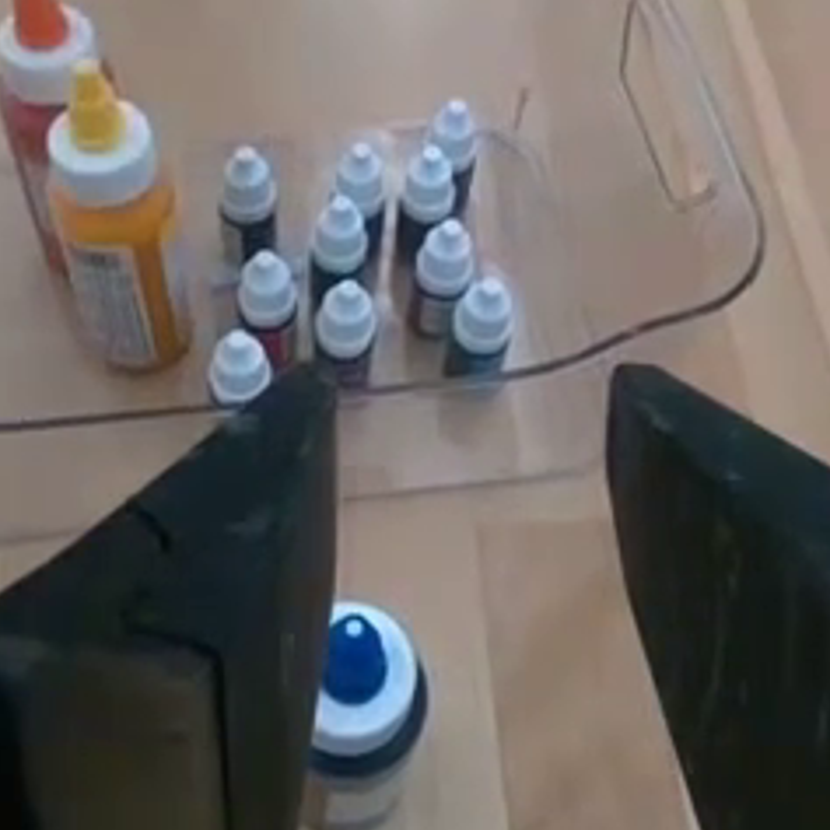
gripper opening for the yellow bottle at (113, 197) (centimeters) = 3.2
